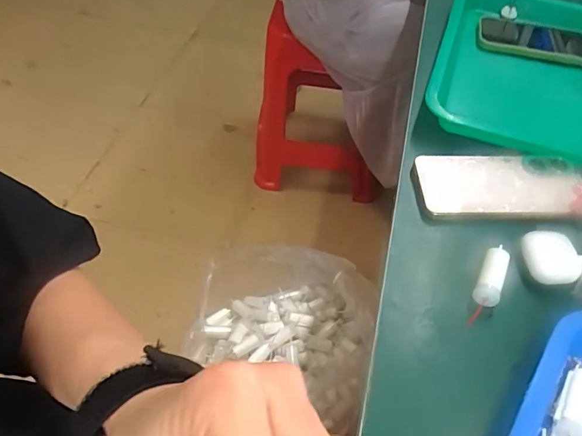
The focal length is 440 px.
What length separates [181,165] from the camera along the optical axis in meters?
1.446

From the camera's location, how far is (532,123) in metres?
0.550

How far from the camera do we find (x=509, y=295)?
0.349 metres

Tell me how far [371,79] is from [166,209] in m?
0.693

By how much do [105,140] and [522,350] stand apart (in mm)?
1471

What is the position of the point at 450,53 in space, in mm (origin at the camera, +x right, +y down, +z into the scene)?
(199, -204, 552)

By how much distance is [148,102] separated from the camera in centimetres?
161.0

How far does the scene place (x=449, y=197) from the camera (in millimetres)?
408

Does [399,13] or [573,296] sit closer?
[573,296]

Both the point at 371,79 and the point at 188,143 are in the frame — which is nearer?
the point at 371,79

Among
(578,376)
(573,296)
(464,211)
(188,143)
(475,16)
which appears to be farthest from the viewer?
(188,143)

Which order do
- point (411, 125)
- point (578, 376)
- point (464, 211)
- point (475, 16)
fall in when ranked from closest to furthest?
point (578, 376) < point (464, 211) < point (411, 125) < point (475, 16)

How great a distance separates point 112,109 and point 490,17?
1.276m

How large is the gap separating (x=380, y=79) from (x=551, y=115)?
1.565ft

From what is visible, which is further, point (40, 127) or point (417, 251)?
point (40, 127)

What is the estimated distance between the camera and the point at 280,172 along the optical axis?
4.498 ft

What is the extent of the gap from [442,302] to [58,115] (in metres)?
1.557

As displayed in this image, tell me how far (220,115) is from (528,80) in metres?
1.179

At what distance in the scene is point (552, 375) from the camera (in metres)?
0.290

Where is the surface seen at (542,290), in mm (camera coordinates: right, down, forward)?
(211, 61, 350)

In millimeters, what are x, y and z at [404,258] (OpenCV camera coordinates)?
(100, 36, 380)

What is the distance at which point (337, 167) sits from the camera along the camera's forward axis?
53.57 inches

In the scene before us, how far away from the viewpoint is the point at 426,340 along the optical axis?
328 mm
